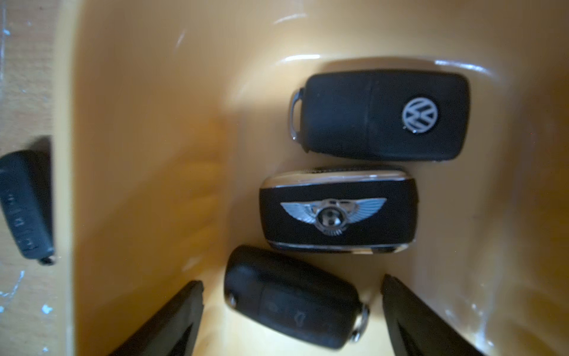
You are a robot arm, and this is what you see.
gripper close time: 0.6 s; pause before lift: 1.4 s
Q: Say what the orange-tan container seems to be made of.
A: Smooth, glossy plastic
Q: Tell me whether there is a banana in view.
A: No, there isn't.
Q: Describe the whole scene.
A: Three dark key fobs lie in a glossy orange-tan container, one with a VW logo and one with a winged emblem. Another dark fob sits outside it on the left, on a wood-toned surface. Dark gripper fingers show at the bottom edge.
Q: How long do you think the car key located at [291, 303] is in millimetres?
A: 75 millimetres
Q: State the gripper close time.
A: 0.6 s
